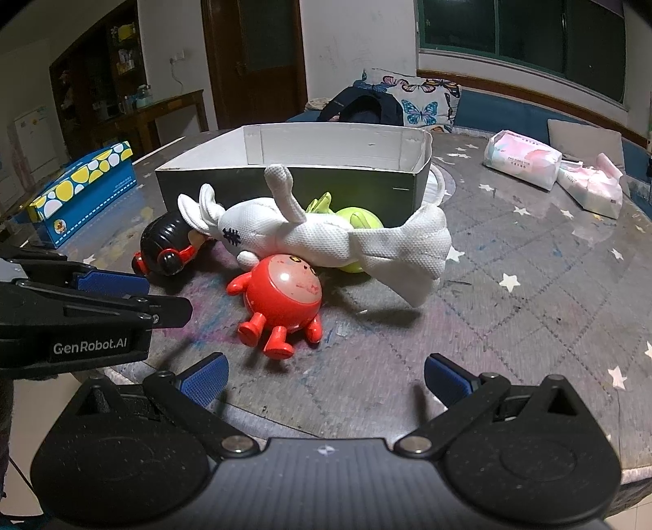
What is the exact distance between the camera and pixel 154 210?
1.228ft

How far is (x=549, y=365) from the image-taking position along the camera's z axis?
6.19 inches

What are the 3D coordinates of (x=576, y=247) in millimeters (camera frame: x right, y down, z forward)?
(279, -40, 252)

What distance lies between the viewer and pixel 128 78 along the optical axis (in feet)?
7.053

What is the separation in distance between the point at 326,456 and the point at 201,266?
243 millimetres

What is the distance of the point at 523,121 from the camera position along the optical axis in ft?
4.658

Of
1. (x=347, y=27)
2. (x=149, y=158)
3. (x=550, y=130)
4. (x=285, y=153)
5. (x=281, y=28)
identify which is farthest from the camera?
(x=281, y=28)

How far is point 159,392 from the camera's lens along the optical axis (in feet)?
0.239

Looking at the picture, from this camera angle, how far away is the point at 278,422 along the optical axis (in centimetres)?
15.1

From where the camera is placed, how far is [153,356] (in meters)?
0.187

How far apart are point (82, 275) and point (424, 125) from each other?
1.722 m

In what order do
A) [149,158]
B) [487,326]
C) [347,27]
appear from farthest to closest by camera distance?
1. [347,27]
2. [149,158]
3. [487,326]

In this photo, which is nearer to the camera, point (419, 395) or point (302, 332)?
point (419, 395)

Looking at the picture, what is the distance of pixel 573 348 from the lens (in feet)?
0.532

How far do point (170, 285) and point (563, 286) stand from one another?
1.155ft

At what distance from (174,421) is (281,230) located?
0.462 feet

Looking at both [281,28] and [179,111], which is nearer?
[281,28]

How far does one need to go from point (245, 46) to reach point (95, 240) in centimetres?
248.8

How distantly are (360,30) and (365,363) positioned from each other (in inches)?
86.63

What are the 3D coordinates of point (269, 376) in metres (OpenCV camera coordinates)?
(-0.035, 0.056, 0.174)

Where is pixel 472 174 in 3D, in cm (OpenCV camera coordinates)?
(21.9, -16.4, 39.8)

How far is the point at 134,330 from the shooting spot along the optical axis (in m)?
0.108

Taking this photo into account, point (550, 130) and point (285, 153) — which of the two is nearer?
point (285, 153)
